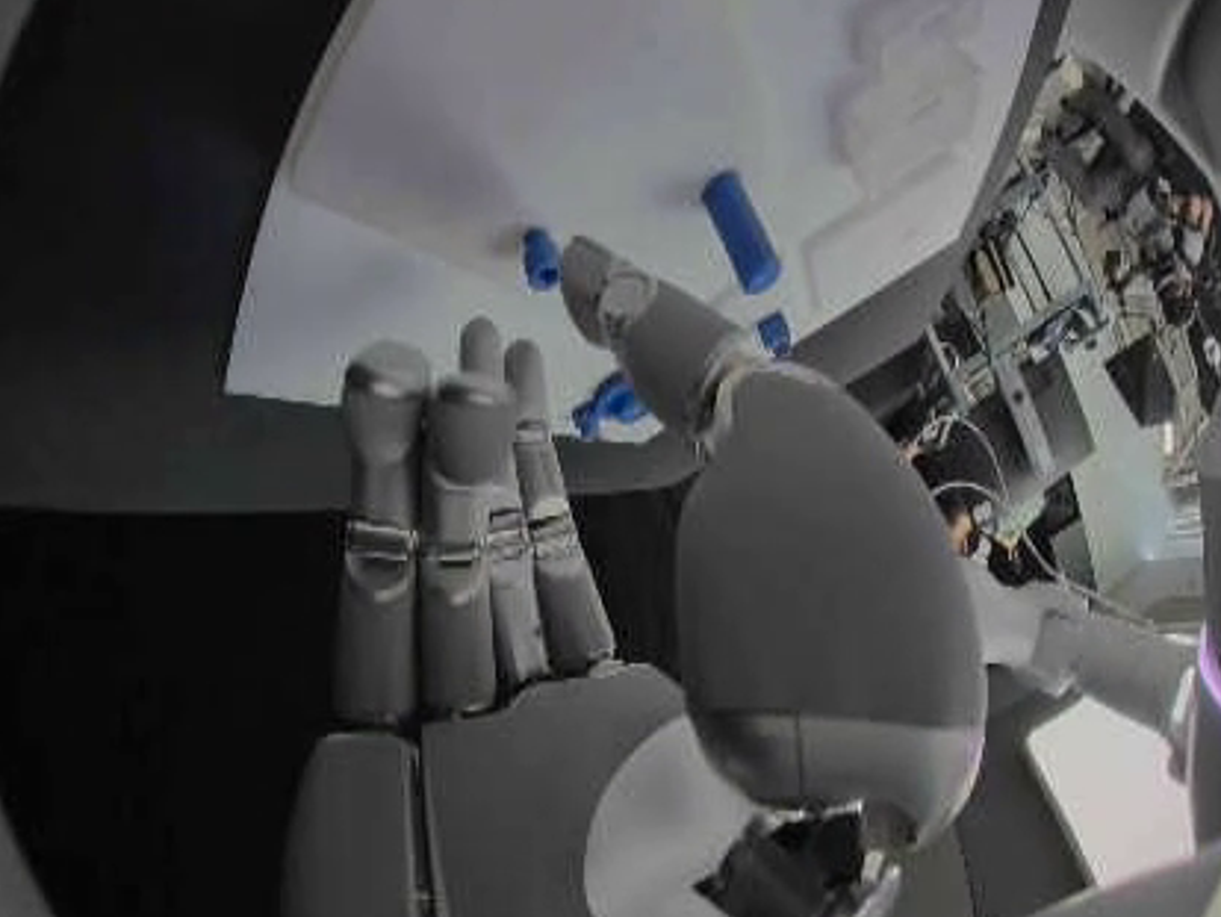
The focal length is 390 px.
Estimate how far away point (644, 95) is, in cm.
10.8
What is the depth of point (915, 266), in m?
0.31
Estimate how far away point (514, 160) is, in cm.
10.6
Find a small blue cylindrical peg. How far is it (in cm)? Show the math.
Location: (738, 228)
Endpoints: (715, 174), (766, 287)
Size in the image = √((766 − 715)² + (287 − 174)²) = 124 px
Real size ≈ 4.2 cm
Distance from the camera = focal length × real size ÷ size in the image = 390 × 4.2 ÷ 124 = 13.2 cm
